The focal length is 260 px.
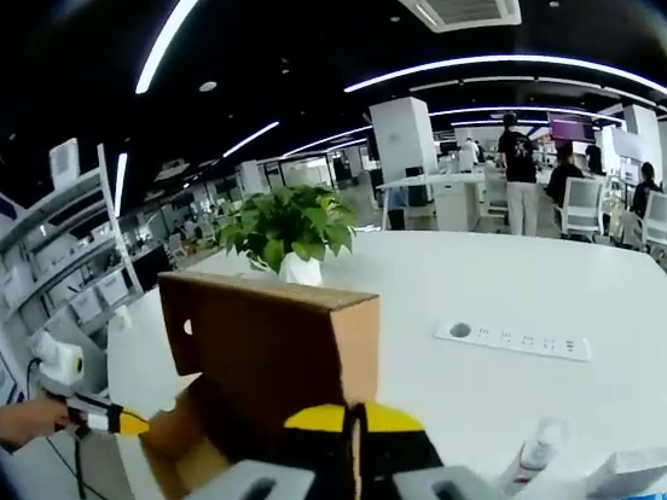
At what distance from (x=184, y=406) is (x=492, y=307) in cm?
57.8

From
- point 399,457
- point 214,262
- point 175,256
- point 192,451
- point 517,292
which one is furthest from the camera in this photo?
point 175,256

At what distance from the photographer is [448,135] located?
5369 mm

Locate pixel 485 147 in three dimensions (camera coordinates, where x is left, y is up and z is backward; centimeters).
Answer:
(-339.0, 249.5, -481.1)

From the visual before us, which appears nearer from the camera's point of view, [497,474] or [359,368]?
[359,368]

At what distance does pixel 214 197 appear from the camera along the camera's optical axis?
601.4 centimetres

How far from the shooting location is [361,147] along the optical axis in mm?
5882

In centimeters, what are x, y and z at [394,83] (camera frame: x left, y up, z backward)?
(-107.6, 326.7, -408.0)

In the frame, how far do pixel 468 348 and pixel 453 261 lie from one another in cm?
36.0

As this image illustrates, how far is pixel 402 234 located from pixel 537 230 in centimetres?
206.9

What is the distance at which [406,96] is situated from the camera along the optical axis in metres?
4.639

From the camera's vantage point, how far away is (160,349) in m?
0.591

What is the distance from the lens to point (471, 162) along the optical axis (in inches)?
174.05

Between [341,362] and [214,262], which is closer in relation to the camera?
[341,362]

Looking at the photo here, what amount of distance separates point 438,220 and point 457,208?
32.5 cm

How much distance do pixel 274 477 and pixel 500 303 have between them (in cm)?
52.5

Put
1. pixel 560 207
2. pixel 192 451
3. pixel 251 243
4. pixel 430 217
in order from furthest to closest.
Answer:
1. pixel 430 217
2. pixel 560 207
3. pixel 251 243
4. pixel 192 451

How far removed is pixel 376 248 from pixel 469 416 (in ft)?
2.327

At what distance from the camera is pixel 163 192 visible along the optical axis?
17.445 feet

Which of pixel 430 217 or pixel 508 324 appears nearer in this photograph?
pixel 508 324

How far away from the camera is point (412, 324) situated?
0.457m

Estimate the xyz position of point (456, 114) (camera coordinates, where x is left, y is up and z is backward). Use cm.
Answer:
(-282.9, 341.0, -503.4)

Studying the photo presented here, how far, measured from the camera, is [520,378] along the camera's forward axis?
0.256 metres
